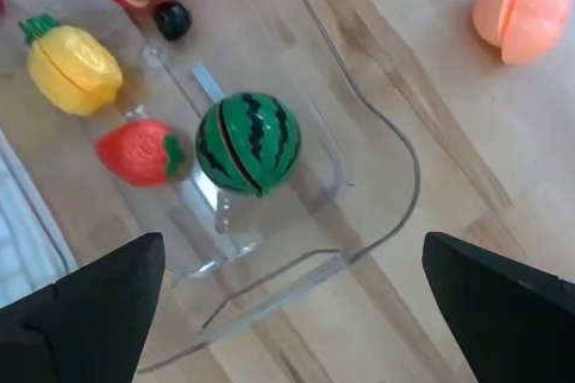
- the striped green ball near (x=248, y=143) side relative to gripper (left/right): Left
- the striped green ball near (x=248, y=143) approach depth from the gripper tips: 0.11 m
